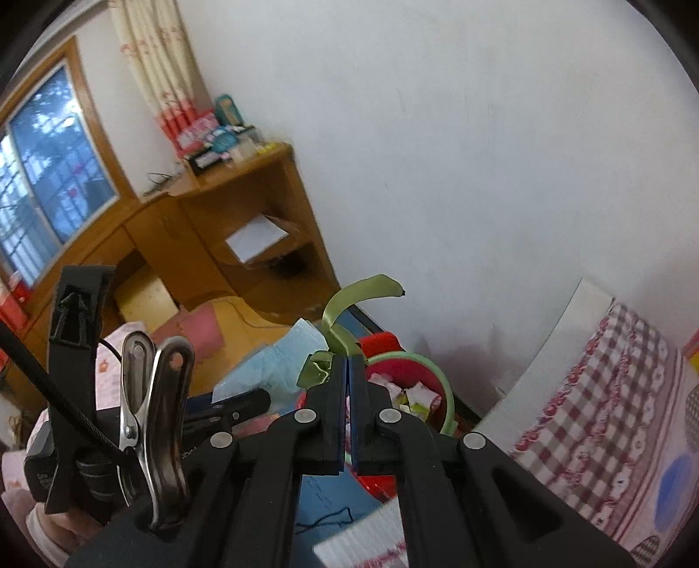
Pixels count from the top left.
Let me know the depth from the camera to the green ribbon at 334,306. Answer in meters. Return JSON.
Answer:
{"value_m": 0.147}
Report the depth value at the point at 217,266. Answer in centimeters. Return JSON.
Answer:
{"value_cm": 125.2}
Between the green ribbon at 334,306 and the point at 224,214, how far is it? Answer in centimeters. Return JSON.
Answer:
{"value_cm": 117.8}
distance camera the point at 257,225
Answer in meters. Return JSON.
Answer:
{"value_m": 1.154}
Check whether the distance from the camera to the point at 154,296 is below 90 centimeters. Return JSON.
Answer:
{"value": false}
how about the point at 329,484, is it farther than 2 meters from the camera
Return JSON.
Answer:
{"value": false}
